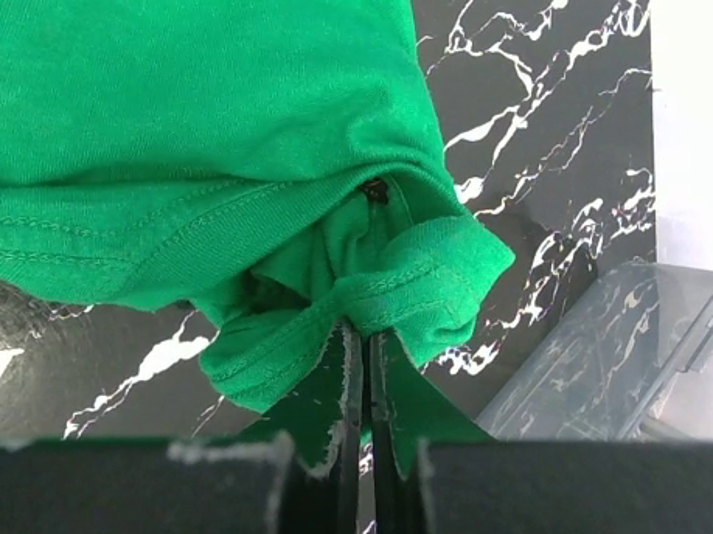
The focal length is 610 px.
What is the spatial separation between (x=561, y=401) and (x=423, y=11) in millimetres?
222

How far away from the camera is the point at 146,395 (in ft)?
0.714

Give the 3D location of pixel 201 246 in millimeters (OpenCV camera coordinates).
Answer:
(-41, -6, 161)

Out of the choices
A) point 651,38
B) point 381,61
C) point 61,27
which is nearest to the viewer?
point 61,27

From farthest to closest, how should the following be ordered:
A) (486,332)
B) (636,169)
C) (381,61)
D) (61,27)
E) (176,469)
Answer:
(636,169), (486,332), (381,61), (61,27), (176,469)

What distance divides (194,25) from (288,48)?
26 mm

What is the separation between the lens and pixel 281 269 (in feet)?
0.561

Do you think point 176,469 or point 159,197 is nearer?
point 176,469

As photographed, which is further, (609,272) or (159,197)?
(609,272)

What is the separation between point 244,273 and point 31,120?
0.221 ft

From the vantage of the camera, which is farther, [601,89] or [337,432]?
[601,89]

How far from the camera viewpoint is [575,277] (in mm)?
399

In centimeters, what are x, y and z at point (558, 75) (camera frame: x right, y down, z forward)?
(10.9, -10.4, 32.3)

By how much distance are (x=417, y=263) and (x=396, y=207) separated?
34 millimetres

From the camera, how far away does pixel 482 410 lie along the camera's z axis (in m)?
0.370

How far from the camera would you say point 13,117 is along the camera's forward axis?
0.152 meters

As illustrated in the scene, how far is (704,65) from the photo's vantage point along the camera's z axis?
1.200ft

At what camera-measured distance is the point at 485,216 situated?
1.036ft

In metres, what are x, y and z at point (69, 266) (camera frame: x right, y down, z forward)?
(-0.071, 0.000, 0.152)

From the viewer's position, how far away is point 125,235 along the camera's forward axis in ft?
0.512

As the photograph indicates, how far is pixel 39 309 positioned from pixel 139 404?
51 millimetres

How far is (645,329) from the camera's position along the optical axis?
34.8 centimetres

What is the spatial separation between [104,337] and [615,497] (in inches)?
7.66
